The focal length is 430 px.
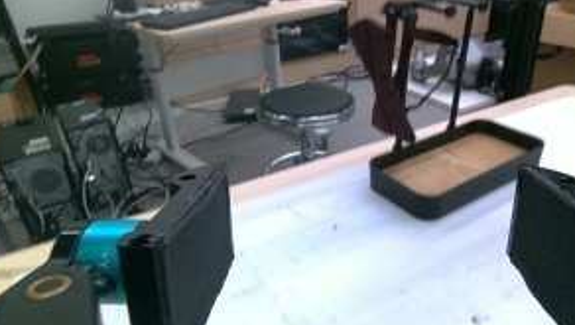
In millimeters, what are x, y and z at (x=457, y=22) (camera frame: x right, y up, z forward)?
(1415, 1161, 3439)

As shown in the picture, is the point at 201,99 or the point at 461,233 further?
the point at 201,99

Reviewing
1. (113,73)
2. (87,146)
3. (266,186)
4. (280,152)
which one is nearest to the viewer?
(266,186)

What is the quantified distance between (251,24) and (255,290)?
127.6 cm

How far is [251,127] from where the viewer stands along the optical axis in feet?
7.609

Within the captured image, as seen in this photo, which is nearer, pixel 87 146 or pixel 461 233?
pixel 461 233

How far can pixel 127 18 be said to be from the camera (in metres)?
1.545

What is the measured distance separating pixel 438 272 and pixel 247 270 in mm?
162

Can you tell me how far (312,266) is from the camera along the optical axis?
0.368 metres

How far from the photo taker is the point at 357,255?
1.231 ft

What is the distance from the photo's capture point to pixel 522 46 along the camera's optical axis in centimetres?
143.4

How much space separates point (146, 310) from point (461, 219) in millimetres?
386

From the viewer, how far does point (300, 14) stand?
1621 millimetres

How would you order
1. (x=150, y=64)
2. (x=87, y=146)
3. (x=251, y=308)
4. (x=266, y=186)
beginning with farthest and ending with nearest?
(x=150, y=64) → (x=87, y=146) → (x=266, y=186) → (x=251, y=308)

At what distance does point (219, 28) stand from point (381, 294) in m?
1.248

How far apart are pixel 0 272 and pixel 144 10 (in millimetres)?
1411

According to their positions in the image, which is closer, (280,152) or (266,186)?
(266,186)

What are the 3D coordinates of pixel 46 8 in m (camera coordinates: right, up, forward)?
(-1.329, 0.852, 2.517)

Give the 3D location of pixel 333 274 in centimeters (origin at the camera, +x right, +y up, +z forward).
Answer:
(4.0, -9.5, 35.7)

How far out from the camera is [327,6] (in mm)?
1705

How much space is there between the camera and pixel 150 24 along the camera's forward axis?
55.77 inches

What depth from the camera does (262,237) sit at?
0.412 metres

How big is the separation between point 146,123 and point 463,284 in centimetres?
230.3
